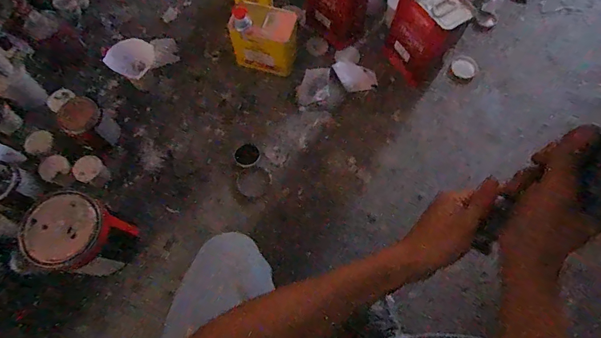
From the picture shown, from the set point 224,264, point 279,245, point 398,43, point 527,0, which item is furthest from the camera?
point 527,0

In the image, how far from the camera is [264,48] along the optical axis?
3.179 ft

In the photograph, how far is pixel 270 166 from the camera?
3.133 feet

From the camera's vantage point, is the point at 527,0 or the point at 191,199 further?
the point at 527,0

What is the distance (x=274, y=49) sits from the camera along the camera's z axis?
97.7 centimetres

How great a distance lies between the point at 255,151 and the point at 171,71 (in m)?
0.330

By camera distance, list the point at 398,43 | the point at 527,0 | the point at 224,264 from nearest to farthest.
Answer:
1. the point at 224,264
2. the point at 398,43
3. the point at 527,0

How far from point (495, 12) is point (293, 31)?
0.672 metres

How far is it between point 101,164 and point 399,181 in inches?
29.62

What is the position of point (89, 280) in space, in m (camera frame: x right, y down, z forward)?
(-0.449, 0.238, 0.752)

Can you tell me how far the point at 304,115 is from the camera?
100.2cm

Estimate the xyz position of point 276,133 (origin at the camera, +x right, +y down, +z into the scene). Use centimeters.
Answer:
(-6.7, -9.9, 98.0)

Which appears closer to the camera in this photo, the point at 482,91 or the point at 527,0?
the point at 482,91

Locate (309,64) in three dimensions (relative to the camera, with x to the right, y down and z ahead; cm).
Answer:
(2.7, -30.7, 103.9)

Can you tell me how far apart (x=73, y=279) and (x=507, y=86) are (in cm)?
121.7

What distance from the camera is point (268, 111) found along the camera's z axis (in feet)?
3.274

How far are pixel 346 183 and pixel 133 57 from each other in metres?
0.654

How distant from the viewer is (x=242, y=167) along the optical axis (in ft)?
3.143

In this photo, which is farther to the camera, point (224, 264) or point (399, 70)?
point (399, 70)

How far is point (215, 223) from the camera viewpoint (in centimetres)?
90.7

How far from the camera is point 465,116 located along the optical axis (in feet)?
3.294

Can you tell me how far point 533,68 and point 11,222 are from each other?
1423 mm

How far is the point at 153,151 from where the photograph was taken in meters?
0.935
